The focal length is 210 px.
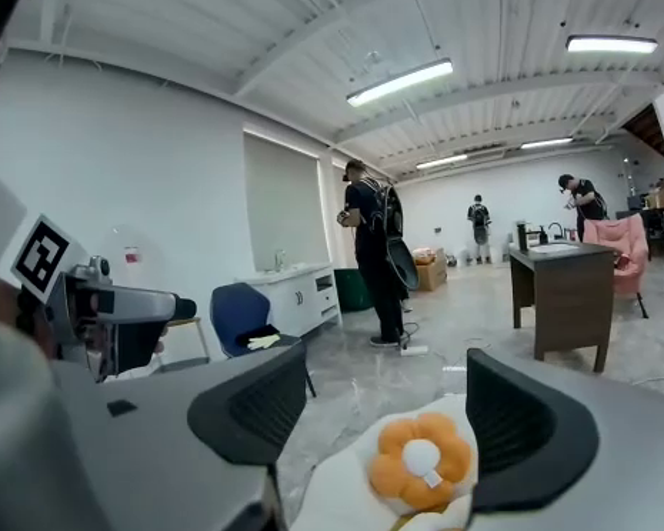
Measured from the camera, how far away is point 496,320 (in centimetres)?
169.2

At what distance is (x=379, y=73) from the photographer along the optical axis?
5.911ft

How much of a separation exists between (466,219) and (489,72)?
3258mm

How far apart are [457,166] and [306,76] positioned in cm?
383.9

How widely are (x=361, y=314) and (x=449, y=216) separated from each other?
3345 mm

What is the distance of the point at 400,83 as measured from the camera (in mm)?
1654

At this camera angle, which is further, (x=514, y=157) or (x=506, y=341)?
(x=514, y=157)

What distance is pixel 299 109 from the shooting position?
2.544m

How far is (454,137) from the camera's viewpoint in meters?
3.455

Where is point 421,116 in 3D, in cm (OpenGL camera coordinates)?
(121.9, 217.9, -251.2)

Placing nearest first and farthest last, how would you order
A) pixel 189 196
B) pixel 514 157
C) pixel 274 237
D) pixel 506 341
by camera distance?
pixel 506 341 < pixel 189 196 < pixel 274 237 < pixel 514 157

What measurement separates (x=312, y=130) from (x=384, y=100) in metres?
1.146

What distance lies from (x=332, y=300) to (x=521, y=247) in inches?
79.57

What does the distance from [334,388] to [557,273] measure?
5.033 ft

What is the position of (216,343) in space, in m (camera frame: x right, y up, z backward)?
(-1.073, -0.710, -1.918)

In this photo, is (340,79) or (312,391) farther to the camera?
(340,79)

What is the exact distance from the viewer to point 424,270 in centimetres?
323.1

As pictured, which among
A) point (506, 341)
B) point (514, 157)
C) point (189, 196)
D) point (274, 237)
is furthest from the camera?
point (514, 157)

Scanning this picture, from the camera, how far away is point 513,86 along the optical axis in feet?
5.224

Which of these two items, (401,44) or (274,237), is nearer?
(401,44)

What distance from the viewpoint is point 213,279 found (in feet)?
6.469

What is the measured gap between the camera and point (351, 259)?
12.916 feet

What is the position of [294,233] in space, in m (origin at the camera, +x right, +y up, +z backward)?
(-0.515, 0.435, -2.992)
